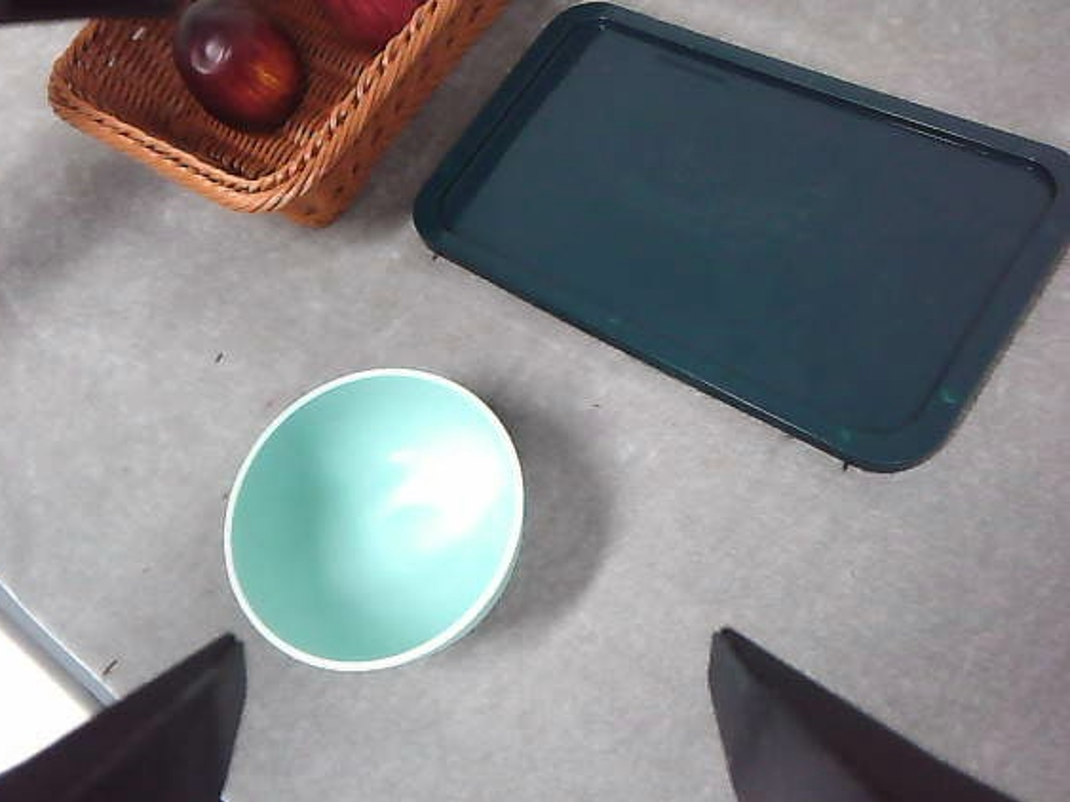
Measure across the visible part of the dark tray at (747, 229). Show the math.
True span ~ 27.0 cm
Edges: (504, 82), (1012, 336)
Span in the image = sqrt((1012 - 504)**2 + (336 - 82)**2) = 568 px
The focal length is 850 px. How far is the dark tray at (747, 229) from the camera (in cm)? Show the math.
Distance = focal length * true span / span in the image = 850 * 27.0 / 568 = 40.4 cm
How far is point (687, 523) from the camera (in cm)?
35.0
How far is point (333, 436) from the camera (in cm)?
36.6
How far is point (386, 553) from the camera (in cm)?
37.4
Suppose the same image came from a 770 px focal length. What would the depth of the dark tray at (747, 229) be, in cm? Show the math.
Distance = focal length * true span / span in the image = 770 * 27.0 / 568 = 36.6 cm
